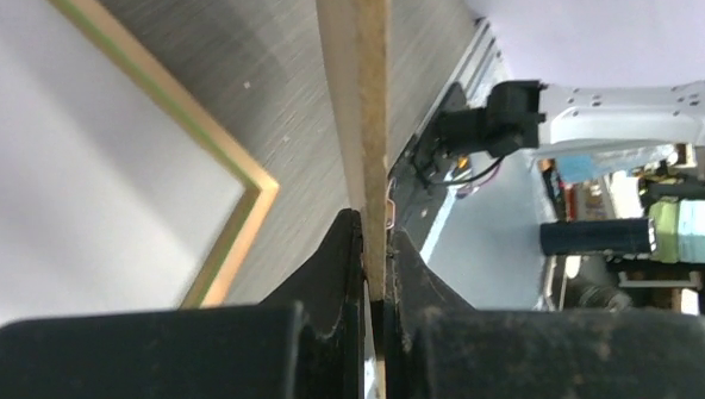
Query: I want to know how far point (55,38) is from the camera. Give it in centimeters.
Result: Somewhere near 32.9cm.
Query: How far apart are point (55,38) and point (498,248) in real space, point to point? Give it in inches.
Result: Close to 27.5in.
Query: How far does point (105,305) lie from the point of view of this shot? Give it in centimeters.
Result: Its depth is about 34.6cm.
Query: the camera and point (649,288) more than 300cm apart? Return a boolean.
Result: True
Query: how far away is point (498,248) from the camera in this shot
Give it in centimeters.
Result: Point (498,248) sits about 84.9cm away.
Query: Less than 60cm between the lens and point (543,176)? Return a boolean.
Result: False
